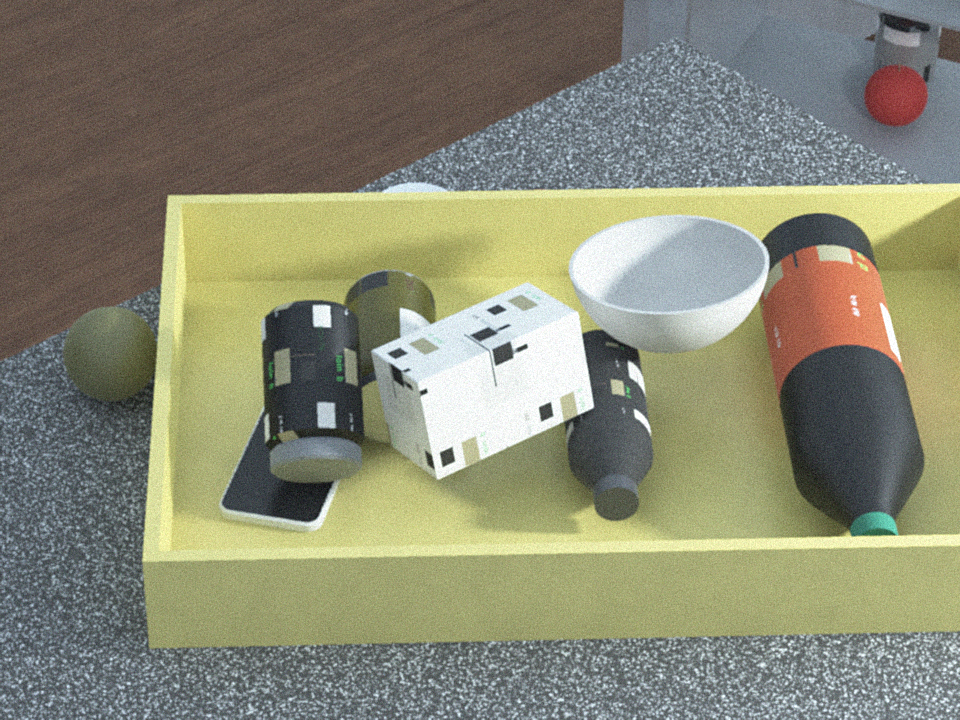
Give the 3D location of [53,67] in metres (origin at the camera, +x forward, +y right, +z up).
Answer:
(4.048, -0.587, 0.403)

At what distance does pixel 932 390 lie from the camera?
6.903 ft

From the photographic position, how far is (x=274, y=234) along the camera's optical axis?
2171 millimetres

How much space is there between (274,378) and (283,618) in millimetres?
177

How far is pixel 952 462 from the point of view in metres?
2.04

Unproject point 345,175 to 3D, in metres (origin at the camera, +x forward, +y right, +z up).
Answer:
(3.851, -0.176, 0.242)

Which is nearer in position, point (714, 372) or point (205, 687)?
point (205, 687)

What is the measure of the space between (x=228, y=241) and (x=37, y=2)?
2.10m

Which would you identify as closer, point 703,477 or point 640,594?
point 640,594

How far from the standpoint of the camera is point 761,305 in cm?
210.8

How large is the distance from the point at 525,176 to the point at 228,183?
1.56 metres

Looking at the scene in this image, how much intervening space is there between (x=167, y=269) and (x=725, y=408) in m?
0.41

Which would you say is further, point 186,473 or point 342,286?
point 342,286

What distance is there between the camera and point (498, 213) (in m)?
2.17

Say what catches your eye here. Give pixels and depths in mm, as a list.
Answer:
- bowl [669, 280]: 2101 mm
- bottle [611, 428]: 1976 mm

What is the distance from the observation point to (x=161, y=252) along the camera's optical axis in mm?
3712

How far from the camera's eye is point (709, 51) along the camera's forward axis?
3.56 m

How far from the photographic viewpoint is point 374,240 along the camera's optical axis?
217.9cm
